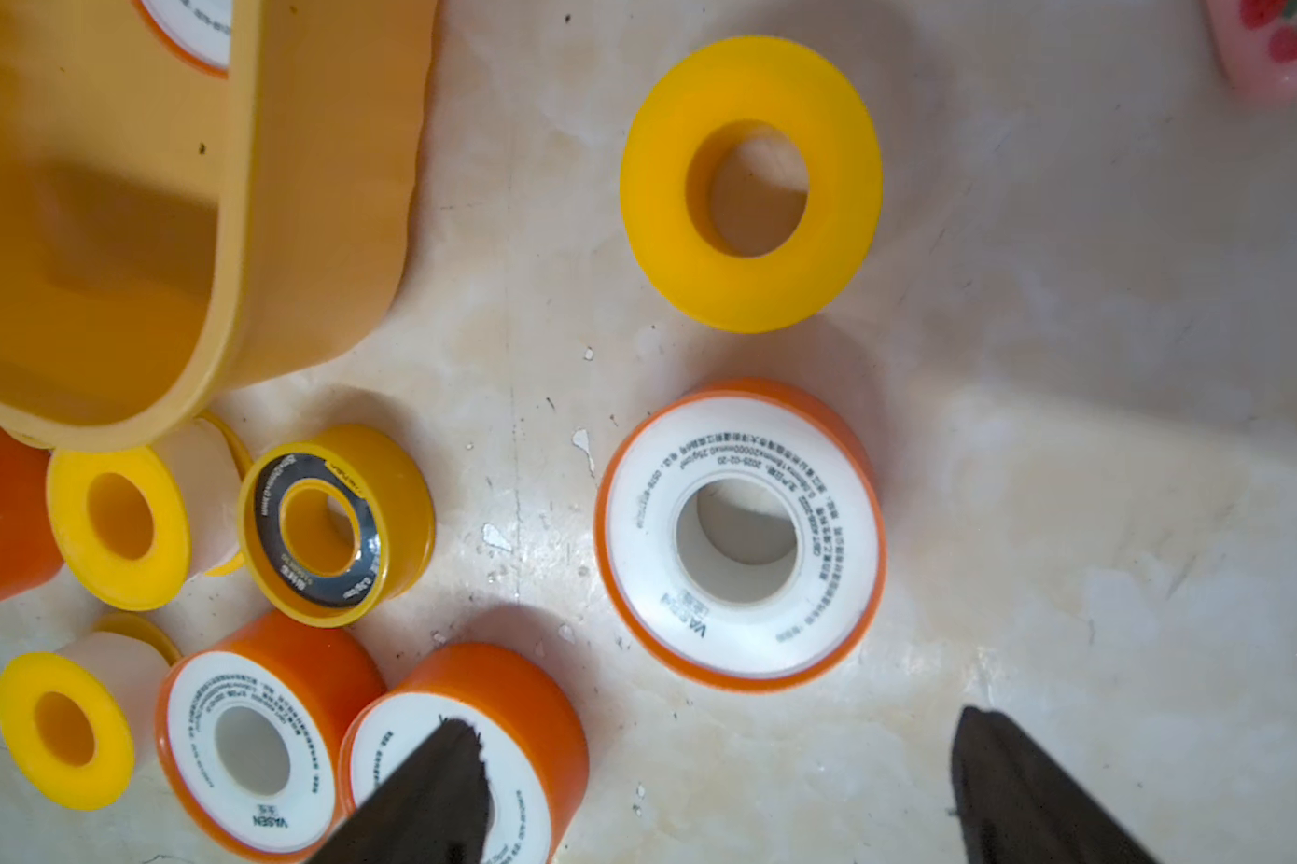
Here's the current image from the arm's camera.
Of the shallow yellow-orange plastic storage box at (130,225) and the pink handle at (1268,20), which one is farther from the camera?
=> I think the shallow yellow-orange plastic storage box.
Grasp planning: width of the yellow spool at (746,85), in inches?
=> Roughly 2.3 in.
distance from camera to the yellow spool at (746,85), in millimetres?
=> About 134 mm from the camera.
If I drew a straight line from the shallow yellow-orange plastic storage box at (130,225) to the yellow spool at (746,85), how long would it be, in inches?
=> Just about 8.4 in.
